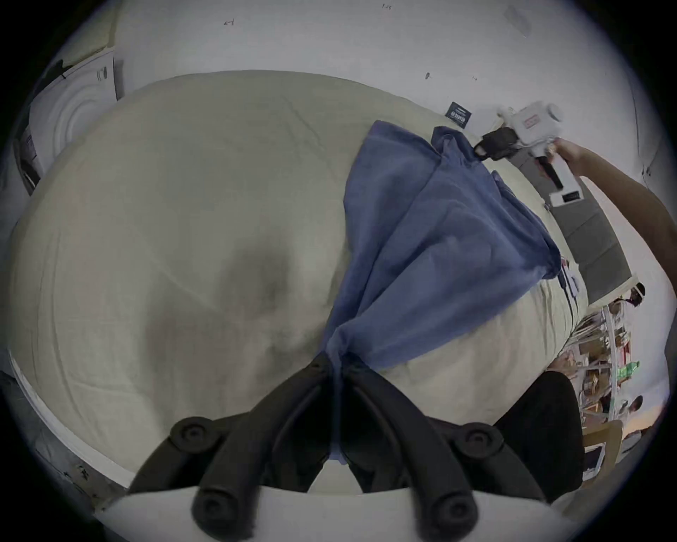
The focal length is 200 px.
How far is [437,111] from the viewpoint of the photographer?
610 millimetres

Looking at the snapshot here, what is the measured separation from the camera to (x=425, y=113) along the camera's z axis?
502mm

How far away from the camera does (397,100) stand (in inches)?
19.34
